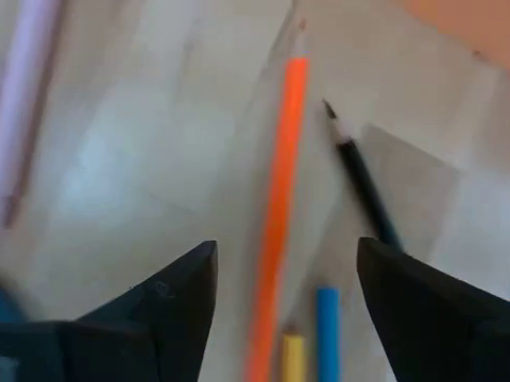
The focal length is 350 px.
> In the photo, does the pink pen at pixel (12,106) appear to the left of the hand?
yes
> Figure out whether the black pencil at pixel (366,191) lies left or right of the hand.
right
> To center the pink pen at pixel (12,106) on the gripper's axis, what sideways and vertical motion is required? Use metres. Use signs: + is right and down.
(-0.083, -0.045)
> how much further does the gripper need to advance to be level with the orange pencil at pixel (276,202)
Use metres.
0.017
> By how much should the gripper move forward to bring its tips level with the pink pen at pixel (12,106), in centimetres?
0.8
